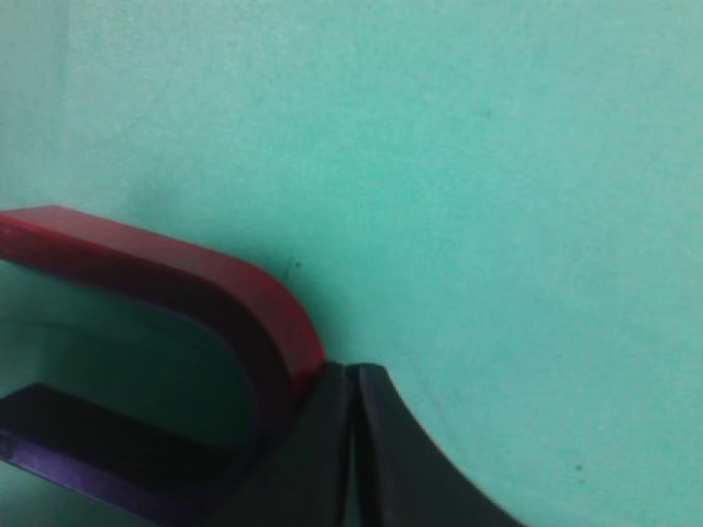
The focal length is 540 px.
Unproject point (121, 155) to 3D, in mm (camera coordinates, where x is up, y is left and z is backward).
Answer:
(22, 57, -132)

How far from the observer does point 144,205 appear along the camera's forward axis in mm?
132

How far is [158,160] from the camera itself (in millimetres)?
130

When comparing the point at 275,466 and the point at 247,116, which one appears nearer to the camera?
the point at 275,466

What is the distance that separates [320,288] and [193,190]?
38 millimetres

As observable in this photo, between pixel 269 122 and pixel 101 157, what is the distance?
0.149 ft

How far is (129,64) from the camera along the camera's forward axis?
12.9 cm

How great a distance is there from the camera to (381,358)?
4.79 inches

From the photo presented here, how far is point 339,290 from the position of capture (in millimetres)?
122

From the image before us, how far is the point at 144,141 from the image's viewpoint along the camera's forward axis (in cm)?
13.0

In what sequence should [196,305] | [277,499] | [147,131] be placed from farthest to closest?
[147,131]
[196,305]
[277,499]

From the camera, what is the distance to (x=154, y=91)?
0.419 ft

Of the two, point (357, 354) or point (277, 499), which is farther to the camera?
point (357, 354)

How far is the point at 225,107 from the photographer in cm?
12.4

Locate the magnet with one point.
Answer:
[198,284]

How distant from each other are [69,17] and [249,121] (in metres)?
0.054

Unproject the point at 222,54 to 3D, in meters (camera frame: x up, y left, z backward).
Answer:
(0.043, 0.030, -0.122)

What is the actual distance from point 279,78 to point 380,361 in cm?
6.7
